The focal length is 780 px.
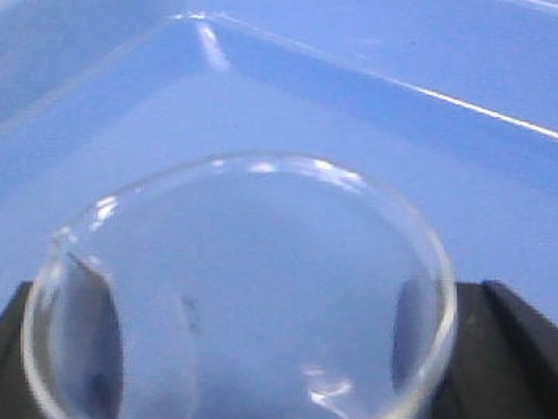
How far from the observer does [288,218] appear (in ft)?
0.380

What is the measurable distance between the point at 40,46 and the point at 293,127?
7.5 centimetres

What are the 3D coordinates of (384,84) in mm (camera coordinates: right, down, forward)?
(28, -34, 209)

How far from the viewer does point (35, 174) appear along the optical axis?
0.685 ft

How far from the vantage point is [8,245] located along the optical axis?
7.52 inches

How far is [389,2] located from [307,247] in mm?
105

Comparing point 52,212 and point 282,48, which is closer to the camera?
point 52,212

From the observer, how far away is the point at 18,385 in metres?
0.087

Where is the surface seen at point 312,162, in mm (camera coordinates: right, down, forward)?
(5, -7, 116)

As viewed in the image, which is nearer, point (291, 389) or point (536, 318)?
point (536, 318)

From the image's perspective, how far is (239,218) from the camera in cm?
11.9

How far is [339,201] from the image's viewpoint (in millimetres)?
113

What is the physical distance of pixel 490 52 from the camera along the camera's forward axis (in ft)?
0.616

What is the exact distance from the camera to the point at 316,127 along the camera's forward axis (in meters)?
0.208

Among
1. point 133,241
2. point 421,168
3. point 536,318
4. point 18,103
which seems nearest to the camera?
point 536,318

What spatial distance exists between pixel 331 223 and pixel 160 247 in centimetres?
2.7

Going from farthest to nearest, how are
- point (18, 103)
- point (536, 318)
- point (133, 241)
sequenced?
point (18, 103) > point (133, 241) > point (536, 318)

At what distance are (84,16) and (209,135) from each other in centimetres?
5.2

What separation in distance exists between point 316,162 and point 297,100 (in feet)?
0.343

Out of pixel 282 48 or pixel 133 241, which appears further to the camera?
pixel 282 48

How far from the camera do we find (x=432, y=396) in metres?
0.091

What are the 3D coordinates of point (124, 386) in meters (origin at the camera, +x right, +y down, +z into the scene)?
(-0.023, 0.026, 0.118)

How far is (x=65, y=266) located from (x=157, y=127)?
117 mm
